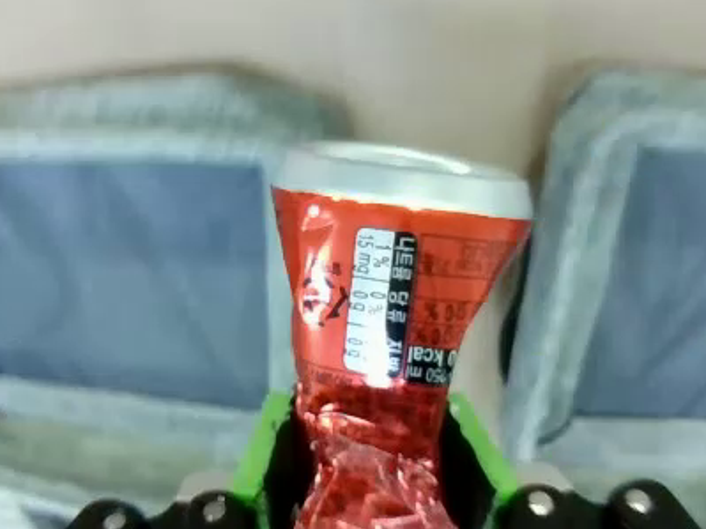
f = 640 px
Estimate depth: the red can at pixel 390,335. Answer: approximately 11.5 centimeters
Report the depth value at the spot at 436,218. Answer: approximately 10.5 centimeters
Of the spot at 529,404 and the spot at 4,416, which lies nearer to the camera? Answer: the spot at 529,404
